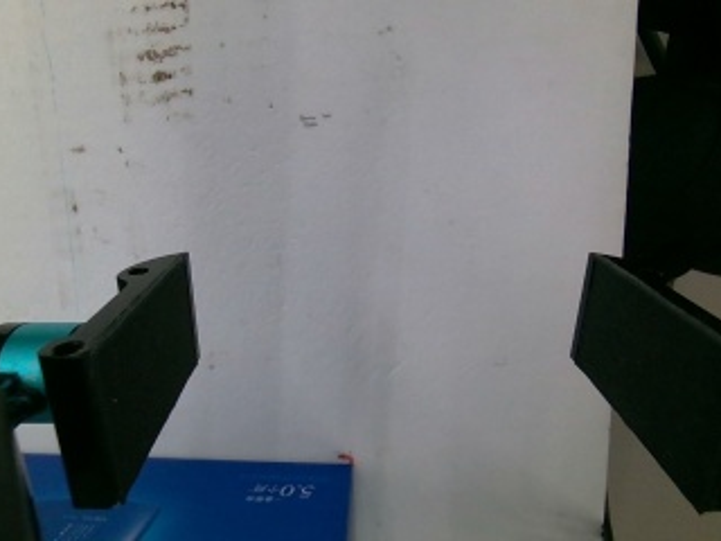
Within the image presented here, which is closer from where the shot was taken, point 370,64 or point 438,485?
point 370,64

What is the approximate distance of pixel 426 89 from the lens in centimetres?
25.2

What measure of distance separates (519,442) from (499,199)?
13.7cm

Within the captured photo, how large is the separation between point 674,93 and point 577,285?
225 mm

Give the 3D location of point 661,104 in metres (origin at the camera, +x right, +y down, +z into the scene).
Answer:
(0.231, -0.128, 0.382)

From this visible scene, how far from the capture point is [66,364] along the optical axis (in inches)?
2.56

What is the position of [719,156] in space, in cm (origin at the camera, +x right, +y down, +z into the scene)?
(26.8, -8.5, 37.2)

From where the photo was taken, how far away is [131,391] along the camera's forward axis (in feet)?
0.250

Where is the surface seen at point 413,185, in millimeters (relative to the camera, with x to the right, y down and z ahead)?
(28, -45, 259)

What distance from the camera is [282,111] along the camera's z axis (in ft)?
0.837

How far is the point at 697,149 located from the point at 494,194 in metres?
0.222

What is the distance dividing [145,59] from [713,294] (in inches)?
36.71

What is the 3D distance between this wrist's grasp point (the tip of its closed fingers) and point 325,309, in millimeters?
159

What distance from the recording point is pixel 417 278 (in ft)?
0.874

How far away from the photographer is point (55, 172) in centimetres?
26.1

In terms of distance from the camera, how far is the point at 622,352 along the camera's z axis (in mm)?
91

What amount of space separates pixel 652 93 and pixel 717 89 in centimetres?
4.2

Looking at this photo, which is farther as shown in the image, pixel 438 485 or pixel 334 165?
pixel 438 485

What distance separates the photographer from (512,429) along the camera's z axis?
0.278m

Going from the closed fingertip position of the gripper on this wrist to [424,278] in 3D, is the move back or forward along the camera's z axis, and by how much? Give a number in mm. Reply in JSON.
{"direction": "forward", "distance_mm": 153}

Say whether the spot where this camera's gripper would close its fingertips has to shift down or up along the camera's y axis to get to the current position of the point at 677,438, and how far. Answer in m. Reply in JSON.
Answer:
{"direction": "down", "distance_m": 0.019}

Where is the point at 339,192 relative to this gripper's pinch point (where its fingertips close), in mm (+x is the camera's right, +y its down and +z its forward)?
(-17, -49, 147)

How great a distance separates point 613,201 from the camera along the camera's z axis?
0.259 m

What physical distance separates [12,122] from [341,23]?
186 millimetres
